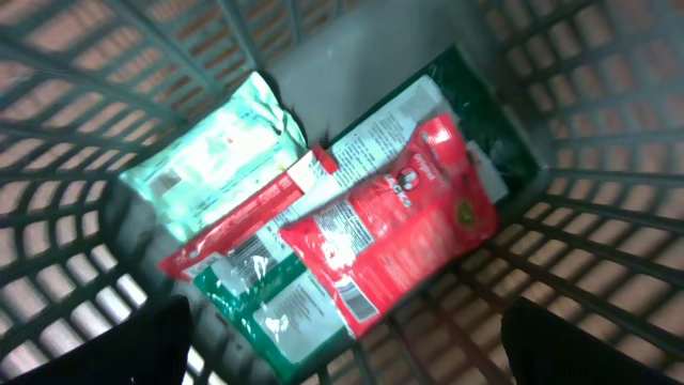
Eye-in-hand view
Do you think point x=153, y=79 or point x=84, y=323 is closer to the camera?
Point x=153, y=79 is closer.
Give me the range from the camera to point x=501, y=285.
Somewhere near 9.9 inches.
Check whether point x=599, y=42 lies at a greater depth than point x=620, y=348. Write 1 for yes and 0 for no.
1
